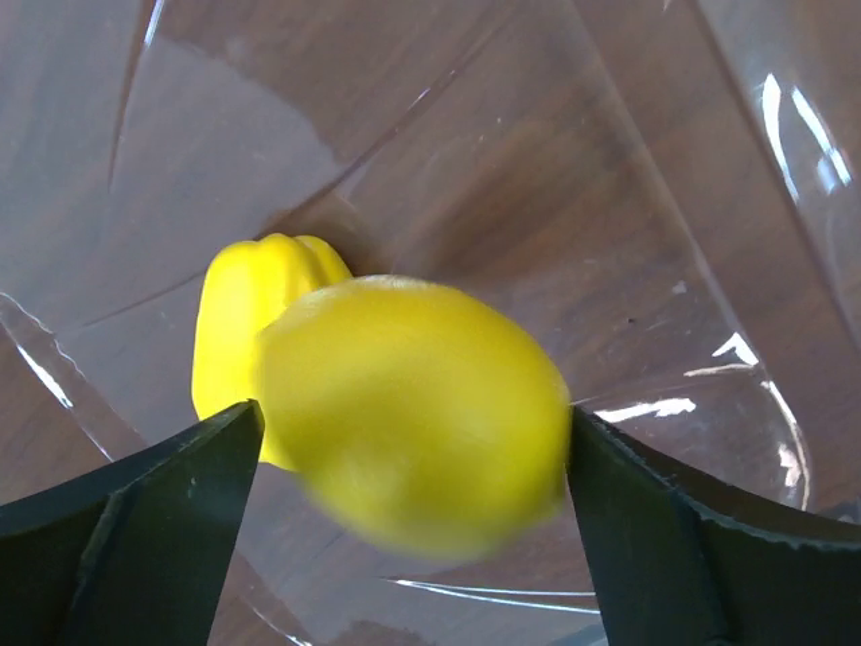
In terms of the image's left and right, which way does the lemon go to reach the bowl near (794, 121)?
right

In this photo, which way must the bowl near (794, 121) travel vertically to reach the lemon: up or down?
down

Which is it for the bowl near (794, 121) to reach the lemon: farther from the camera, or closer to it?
closer

